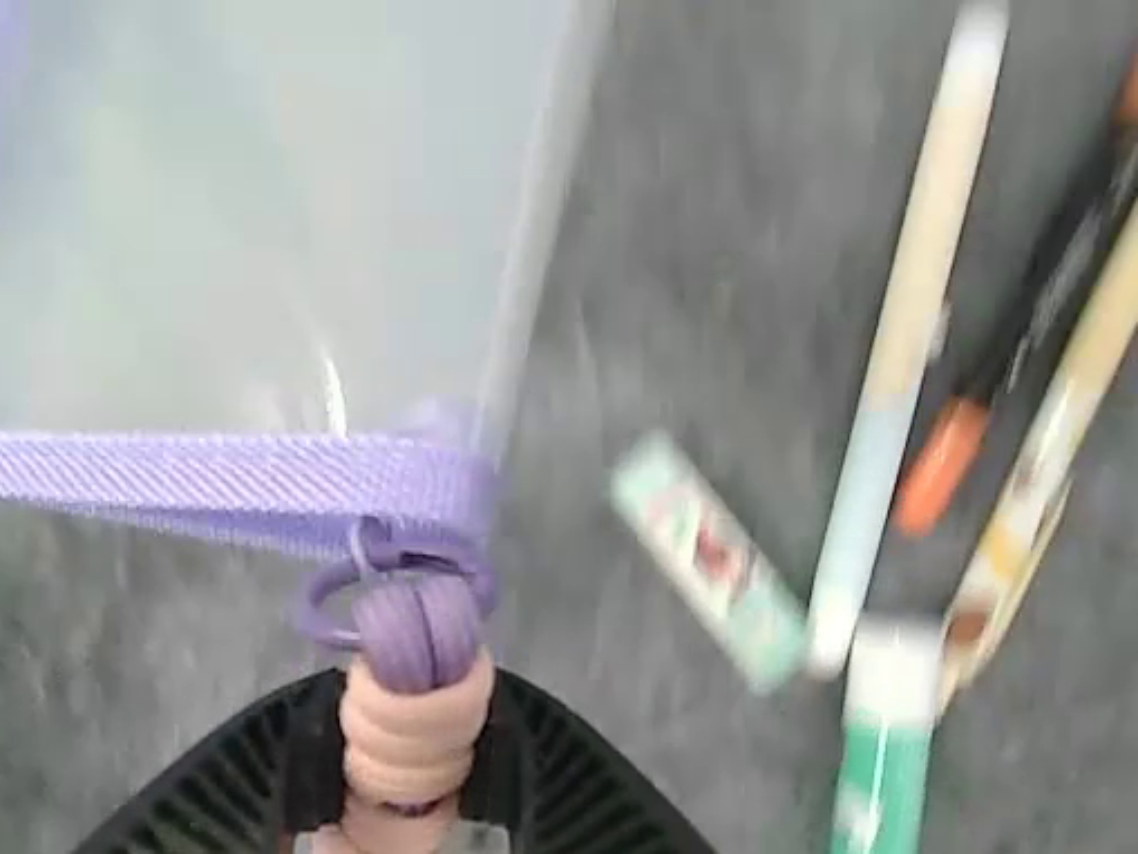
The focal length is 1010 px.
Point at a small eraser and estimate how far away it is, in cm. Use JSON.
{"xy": [674, 513], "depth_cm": 25.0}
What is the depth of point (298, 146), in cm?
24.6
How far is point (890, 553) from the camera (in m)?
0.252
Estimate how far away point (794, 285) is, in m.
0.247
